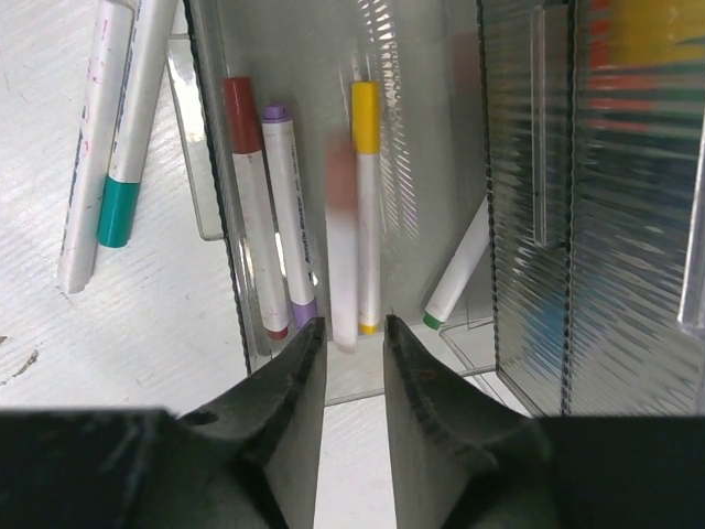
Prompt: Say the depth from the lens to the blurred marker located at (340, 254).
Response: 0.234 m

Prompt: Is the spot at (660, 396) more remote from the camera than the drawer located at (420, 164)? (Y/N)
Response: N

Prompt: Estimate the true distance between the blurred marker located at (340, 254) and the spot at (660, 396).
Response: 0.146 m

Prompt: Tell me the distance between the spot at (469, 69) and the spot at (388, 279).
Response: 0.110 m

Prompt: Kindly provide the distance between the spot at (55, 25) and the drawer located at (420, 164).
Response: 0.163 m

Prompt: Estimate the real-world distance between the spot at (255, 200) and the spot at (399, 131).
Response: 0.076 m

